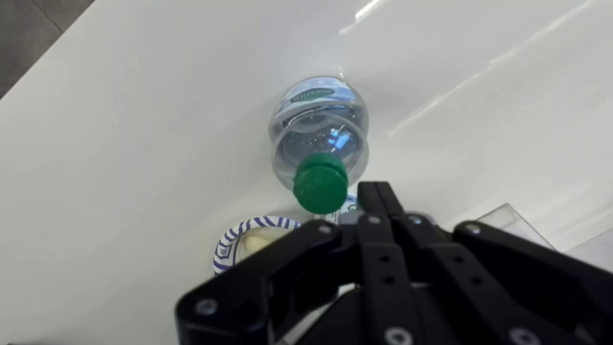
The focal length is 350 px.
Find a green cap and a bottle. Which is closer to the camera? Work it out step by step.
Green cap: at (320, 178), depth ≈ 17.9 cm
Bottle: at (318, 127), depth ≈ 22.4 cm
Depths: 17.9 < 22.4
Closer: green cap
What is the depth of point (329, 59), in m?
0.376
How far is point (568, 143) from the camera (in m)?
0.421
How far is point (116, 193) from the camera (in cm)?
43.7
